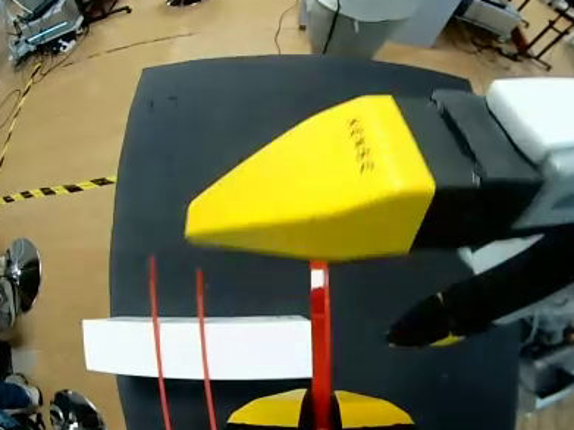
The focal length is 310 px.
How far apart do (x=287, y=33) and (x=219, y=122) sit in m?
1.384

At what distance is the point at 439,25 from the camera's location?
1.386 metres

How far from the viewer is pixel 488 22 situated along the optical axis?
1.549 meters

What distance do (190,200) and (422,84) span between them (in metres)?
0.483

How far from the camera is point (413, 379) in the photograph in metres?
0.397

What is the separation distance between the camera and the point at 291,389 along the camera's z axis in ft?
1.271

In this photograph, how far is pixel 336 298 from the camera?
0.429 meters

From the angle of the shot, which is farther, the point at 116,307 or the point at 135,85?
the point at 135,85

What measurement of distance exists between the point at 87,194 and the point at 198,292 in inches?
51.26

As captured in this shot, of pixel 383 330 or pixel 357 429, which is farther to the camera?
pixel 383 330

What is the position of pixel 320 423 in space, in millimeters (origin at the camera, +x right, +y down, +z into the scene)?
(10, 71, 88)

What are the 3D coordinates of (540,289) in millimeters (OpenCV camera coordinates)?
(114, 30, 103)

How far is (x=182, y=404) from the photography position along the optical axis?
376 mm

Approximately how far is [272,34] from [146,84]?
4.246ft

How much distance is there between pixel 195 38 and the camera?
153.2cm

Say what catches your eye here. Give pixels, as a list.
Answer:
- tape [319,328]

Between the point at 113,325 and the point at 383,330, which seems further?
the point at 383,330

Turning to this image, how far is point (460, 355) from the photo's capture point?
0.408 meters
